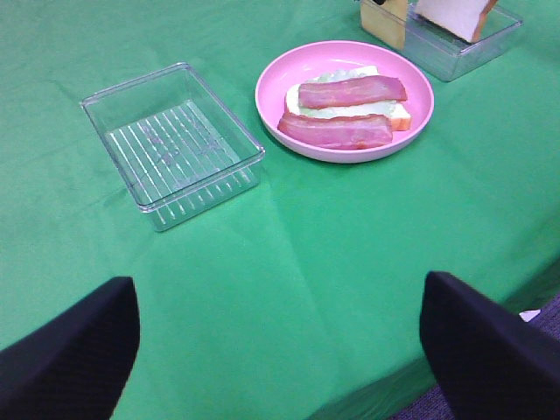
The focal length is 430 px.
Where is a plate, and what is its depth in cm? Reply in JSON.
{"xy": [306, 61], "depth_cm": 57.7}
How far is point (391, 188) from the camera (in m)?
0.46
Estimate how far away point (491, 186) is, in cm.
45.7
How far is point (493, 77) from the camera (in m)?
0.57
